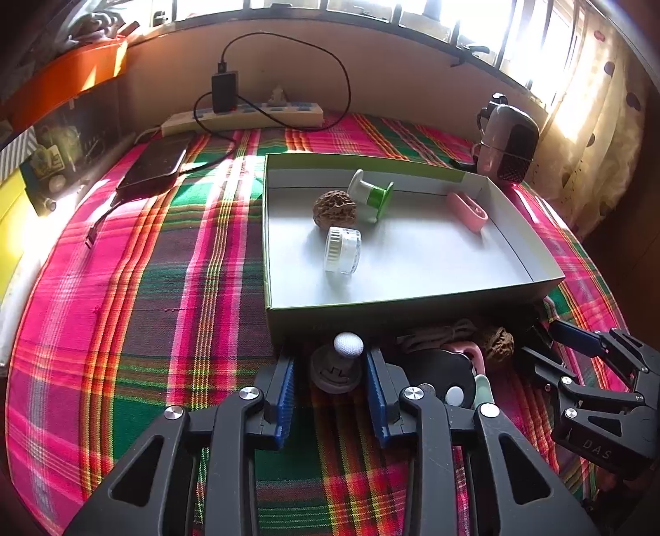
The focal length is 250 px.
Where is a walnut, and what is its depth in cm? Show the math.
Pixel: (335, 209)
Endpoints: (312, 213), (355, 206)
Size in pixels = √((355 − 312)² + (213 − 206)²) = 44 px
Actual size ≈ 3.0 cm
Distance = focal length × actual size ÷ size in pixels = 250 × 3.0 ÷ 44 = 17.0 cm
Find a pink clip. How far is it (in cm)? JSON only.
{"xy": [473, 216], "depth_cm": 20.9}
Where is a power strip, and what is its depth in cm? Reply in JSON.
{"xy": [296, 114], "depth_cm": 31.5}
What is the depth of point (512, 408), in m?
0.115
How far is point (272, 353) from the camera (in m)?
0.125
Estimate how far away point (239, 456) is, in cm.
5.0
